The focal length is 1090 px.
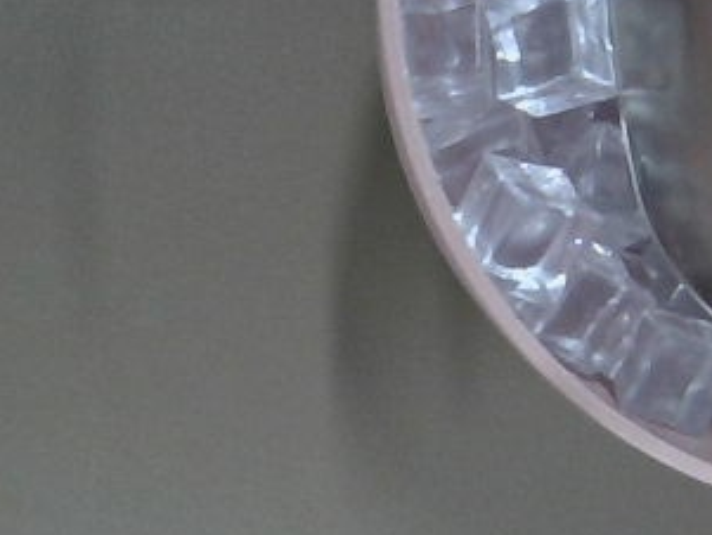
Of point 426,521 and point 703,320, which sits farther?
point 426,521

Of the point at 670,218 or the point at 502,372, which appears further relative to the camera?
the point at 502,372

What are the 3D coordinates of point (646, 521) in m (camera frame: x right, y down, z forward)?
(0.081, 0.071, 0.308)

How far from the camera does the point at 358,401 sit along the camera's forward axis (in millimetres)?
294

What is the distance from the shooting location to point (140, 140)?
0.934 ft

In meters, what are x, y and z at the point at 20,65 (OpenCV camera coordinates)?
(-0.086, -0.052, 0.279)

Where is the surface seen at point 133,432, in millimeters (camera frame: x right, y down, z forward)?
(-59, 43, 283)

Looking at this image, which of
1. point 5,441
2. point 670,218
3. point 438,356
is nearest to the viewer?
point 670,218

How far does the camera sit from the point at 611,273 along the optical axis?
236 millimetres

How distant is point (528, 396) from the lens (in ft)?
0.994

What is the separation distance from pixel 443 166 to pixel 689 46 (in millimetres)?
54

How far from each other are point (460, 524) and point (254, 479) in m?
0.058

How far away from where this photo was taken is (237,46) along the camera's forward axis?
0.950 feet

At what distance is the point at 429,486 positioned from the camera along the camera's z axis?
297mm

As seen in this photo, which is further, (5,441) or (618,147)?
(5,441)

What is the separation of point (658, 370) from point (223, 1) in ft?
0.475

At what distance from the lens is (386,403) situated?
0.295m

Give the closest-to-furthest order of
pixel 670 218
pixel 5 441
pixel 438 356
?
pixel 670 218 < pixel 5 441 < pixel 438 356

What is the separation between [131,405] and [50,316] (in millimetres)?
31

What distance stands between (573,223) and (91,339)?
12.6 cm

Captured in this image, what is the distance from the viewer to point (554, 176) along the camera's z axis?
0.238 m

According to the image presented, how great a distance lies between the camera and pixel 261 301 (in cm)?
29.0

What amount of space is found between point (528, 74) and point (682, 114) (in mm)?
33
